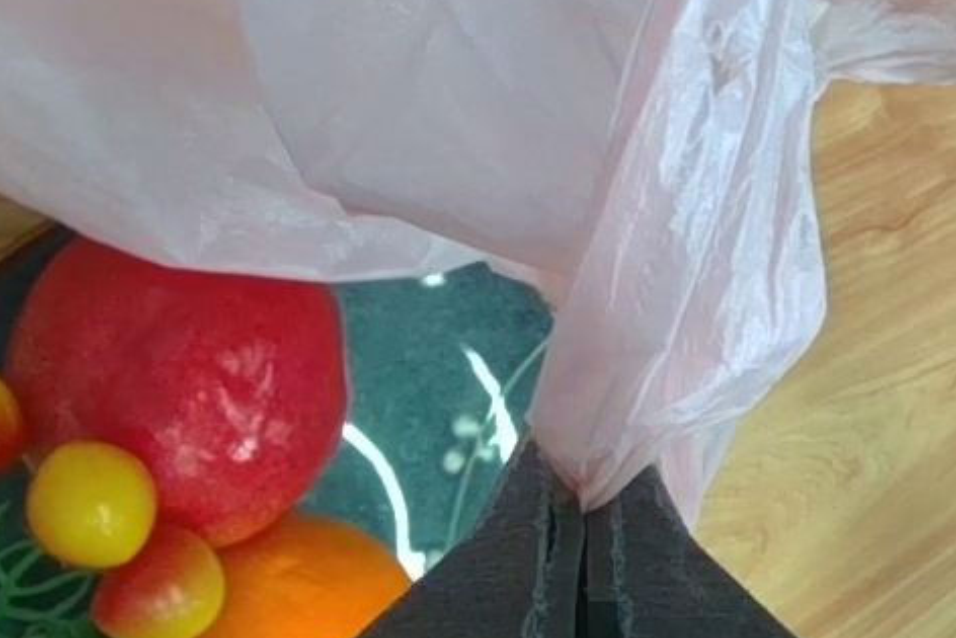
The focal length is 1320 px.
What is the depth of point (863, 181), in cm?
48.3
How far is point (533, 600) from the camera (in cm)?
9.5
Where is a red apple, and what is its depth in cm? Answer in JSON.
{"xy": [173, 363], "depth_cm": 26.8}
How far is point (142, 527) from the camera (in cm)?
25.7
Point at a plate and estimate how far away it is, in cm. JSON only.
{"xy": [452, 327], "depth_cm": 37.6}
